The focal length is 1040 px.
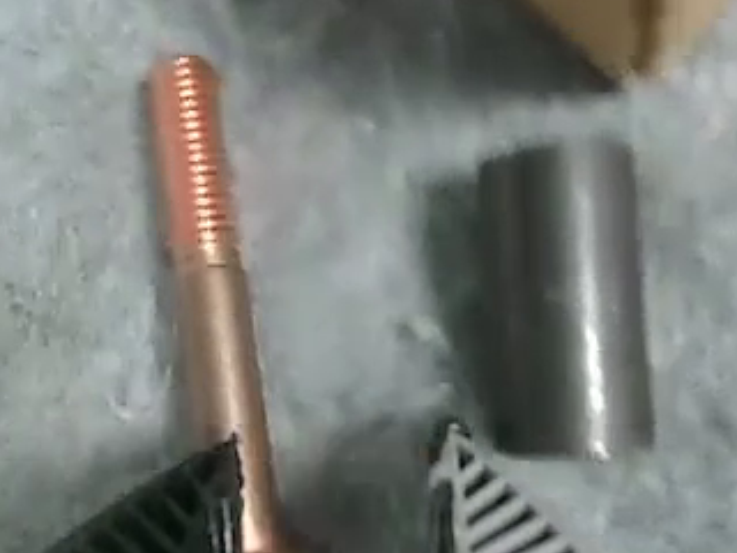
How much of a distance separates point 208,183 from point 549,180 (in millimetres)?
45

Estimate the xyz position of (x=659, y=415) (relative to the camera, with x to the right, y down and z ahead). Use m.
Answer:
(0.035, 0.017, 0.129)

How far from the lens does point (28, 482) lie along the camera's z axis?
0.478ft

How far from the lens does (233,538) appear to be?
0.121 metres

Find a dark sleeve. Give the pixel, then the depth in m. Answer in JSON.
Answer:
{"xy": [570, 302], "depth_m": 0.120}

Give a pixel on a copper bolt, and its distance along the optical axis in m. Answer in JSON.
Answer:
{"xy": [208, 289], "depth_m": 0.135}

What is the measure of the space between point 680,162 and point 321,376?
0.171 ft

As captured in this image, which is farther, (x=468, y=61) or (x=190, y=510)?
(x=468, y=61)

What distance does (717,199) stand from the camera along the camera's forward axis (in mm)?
130

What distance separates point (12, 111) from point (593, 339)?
0.295 ft

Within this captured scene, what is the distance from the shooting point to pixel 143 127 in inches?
5.78

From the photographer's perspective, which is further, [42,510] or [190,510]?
[42,510]

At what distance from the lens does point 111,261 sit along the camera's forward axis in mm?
146

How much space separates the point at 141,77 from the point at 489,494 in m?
0.078

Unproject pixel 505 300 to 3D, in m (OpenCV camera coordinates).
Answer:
(0.016, 0.003, 0.121)

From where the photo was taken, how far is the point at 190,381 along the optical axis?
0.136 meters

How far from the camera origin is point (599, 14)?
114 millimetres

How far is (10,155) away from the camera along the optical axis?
151mm
